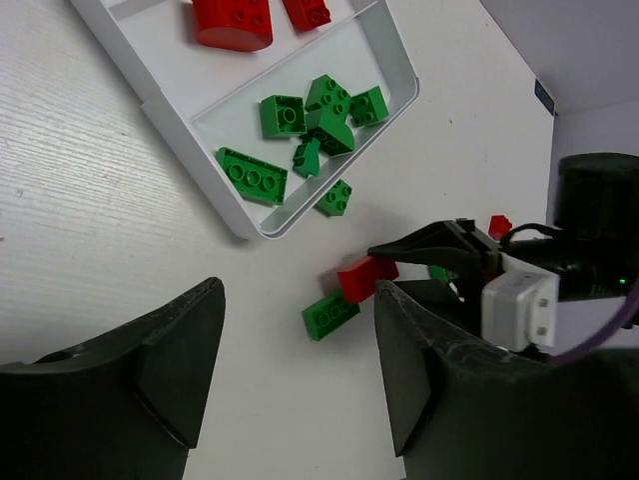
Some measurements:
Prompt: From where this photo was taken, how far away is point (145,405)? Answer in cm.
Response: Depth: 8.1 centimeters.

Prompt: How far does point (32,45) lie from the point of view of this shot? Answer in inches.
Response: Estimated at 9.4 inches.

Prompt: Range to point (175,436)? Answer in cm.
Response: Roughly 9.8 centimeters.

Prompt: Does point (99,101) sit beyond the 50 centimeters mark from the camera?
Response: nope

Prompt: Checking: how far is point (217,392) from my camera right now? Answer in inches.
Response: 12.7 inches or so.

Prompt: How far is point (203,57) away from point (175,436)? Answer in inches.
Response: I'd say 11.4 inches.

